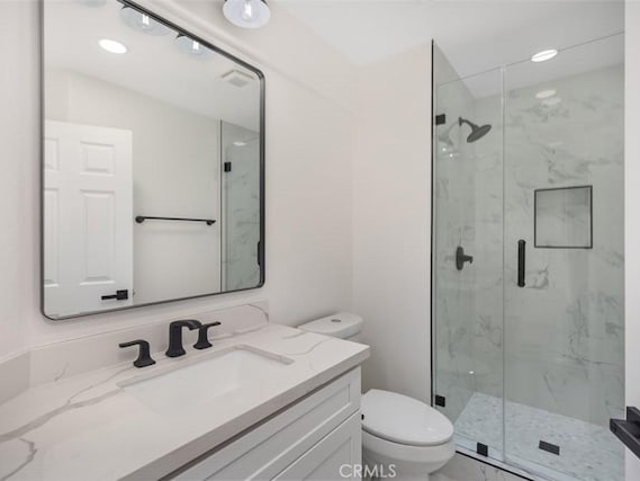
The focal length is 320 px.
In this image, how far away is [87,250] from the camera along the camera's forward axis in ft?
3.23

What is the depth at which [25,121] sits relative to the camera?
0.85m

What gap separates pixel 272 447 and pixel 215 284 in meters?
0.67

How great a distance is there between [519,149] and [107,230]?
243 centimetres

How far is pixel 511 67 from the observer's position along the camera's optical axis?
1.98m

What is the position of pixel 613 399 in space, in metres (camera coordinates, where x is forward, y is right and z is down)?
(1.94, 1.79, 0.97)

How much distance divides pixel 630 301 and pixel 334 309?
1400 mm

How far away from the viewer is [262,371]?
110 centimetres

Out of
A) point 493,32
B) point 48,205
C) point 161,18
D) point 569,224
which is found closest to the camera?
point 48,205

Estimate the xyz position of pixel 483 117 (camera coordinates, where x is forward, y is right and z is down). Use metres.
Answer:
(2.21, 1.13, -0.85)

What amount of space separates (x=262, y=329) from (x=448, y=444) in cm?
92

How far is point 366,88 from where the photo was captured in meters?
2.12

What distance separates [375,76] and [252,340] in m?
1.79

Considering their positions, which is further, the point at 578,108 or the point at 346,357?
the point at 578,108

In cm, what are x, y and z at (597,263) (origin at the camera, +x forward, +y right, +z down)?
(203, 178, 14)

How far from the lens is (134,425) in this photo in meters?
0.68

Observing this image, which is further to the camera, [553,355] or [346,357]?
[553,355]

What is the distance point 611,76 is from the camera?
1878mm

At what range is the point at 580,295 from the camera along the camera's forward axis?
210 cm

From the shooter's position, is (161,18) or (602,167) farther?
(602,167)

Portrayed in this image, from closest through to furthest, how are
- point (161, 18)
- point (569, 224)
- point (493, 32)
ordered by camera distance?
point (161, 18) < point (493, 32) < point (569, 224)

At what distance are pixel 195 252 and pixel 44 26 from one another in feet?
2.57

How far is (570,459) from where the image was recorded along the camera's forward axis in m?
1.69
